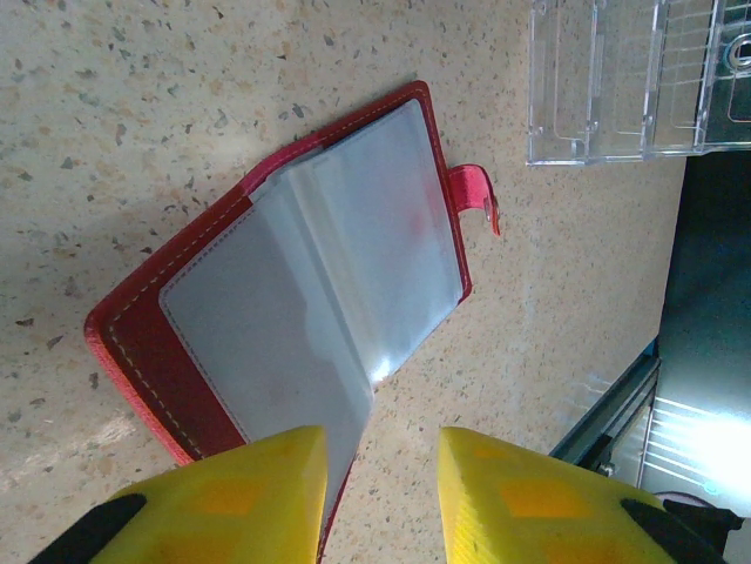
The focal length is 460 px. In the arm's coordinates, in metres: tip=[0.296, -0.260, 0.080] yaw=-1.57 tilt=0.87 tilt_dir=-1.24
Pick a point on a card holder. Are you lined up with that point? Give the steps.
Card holder: pixel (147, 364)
Going straight down, the gripper lands at: (261, 385)
Offset right in the picture ~ -0.031 m
Offset up in the picture ~ 0.017 m
Picture right, in the arm's axes = (cos(yaw), sin(yaw)) = (cos(-1.57), sin(-1.57)) = (0.001, -1.000)
Picture up, in the arm's axes = (-sin(yaw), cos(yaw)) = (1.000, 0.001)
Move = offset right * picture right + offset up * picture up = -0.031 * (0.001, -1.000) + 0.017 * (1.000, 0.001) = (0.017, 0.031) m
Goal = tip + move = (0.296, -0.260) + (0.017, 0.031) = (0.313, -0.229) m
Distance to move = sqrt(0.017**2 + 0.031**2) = 0.035 m
Lined up (within 0.02 m)? 0.035 >= 0.02, so no
